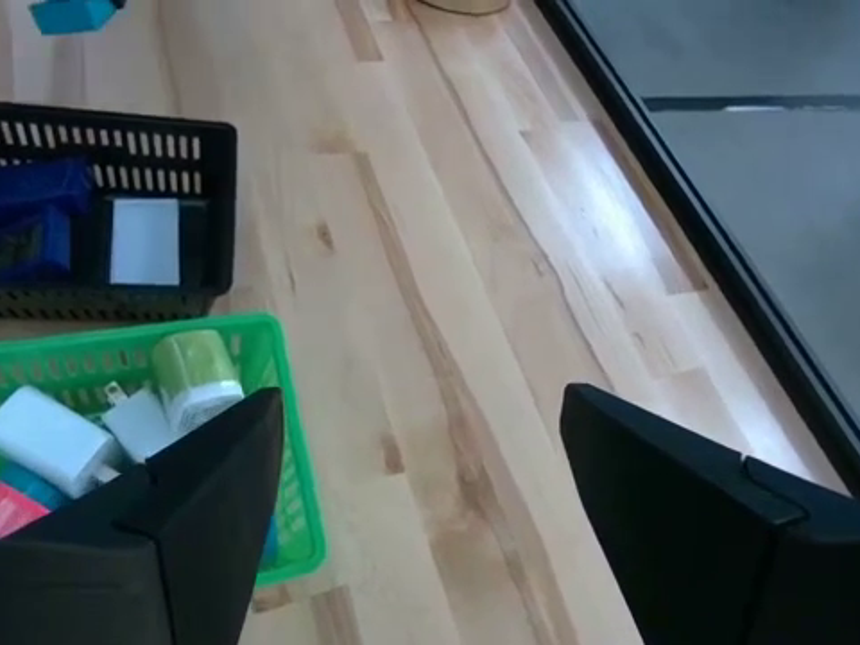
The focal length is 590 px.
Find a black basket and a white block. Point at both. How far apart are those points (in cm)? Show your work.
Black basket: pixel (47, 205), depth ≈ 29.9 cm
White block: pixel (144, 240), depth ≈ 31.7 cm
Offset in the image plane ≈ 4.6 cm
Depth offset = 31.7 - 29.9 = 1.8 cm
Distance = √(offset in the image plane² + depth offset²) = √(4.6² + 1.8²) = 4.9 cm
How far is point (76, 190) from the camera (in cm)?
30.6
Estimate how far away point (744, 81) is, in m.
2.300
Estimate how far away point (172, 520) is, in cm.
6.1
